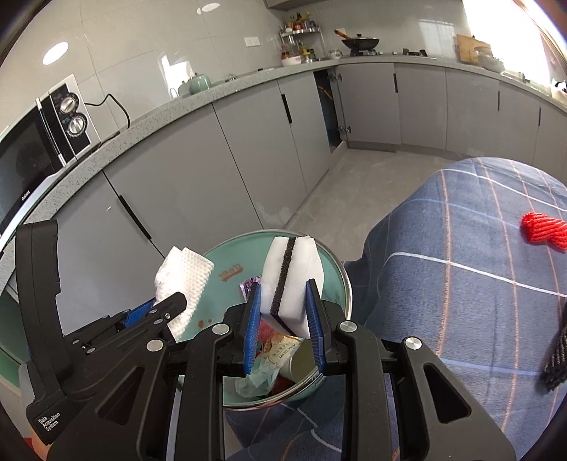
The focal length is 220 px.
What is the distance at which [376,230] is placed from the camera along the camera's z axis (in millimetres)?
313

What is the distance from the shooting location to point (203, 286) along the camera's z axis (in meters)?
0.197

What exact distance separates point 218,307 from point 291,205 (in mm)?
845

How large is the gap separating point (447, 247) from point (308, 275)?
6.10 inches

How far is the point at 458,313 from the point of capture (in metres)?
0.123

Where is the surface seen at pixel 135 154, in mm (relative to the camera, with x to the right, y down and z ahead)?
(-358, -192, 430)

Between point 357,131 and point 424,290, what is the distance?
1713 mm

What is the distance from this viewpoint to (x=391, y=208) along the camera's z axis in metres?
1.088

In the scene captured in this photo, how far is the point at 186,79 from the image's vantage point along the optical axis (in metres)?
0.950

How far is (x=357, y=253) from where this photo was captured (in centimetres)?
94.5

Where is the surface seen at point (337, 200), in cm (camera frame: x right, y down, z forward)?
(32.8, -18.5, 124.0)

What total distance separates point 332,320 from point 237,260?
0.244m

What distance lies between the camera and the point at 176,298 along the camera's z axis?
0.165m

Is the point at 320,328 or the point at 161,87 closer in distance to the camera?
the point at 320,328

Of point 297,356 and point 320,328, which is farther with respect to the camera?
point 297,356

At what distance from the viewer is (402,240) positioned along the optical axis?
19.6 cm

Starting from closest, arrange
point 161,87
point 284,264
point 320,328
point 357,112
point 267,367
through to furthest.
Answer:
point 320,328 < point 284,264 < point 267,367 < point 161,87 < point 357,112

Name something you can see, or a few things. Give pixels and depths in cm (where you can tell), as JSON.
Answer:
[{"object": "towel", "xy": [184, 277], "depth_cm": 19.3}, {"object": "blue checked cloth", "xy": [461, 284], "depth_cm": 13.9}, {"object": "microwave", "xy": [43, 142]}]
